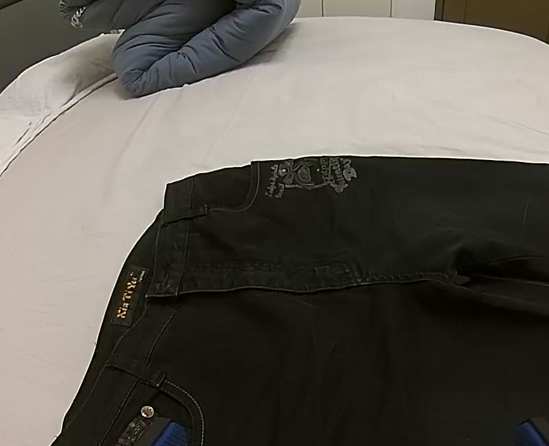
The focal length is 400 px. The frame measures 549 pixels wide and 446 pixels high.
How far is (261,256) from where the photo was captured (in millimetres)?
387

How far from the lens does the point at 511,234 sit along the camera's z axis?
1.176 feet

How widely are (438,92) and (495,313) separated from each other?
1.872 feet

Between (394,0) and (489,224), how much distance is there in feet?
9.738

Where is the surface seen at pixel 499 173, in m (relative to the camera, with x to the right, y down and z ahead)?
(0.282, -0.073, 0.450)

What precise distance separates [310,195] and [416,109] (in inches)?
13.38

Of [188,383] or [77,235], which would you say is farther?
[77,235]

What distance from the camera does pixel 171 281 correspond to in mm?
383

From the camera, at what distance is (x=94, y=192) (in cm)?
61.7

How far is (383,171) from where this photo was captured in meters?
0.474

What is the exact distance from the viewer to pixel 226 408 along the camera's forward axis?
269 millimetres

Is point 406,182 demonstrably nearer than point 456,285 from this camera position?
No

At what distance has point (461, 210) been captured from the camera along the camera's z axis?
39.8cm

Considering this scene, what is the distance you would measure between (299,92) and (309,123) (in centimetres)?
15.7

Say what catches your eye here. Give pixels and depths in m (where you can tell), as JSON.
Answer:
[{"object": "white bed", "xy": [348, 115], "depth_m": 0.659}, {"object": "rolled blue duvet", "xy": [193, 25]}]

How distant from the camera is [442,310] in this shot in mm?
298

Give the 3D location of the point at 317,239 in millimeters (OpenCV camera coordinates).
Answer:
(43, 16, 394)

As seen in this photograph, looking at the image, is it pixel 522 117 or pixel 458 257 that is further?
pixel 522 117
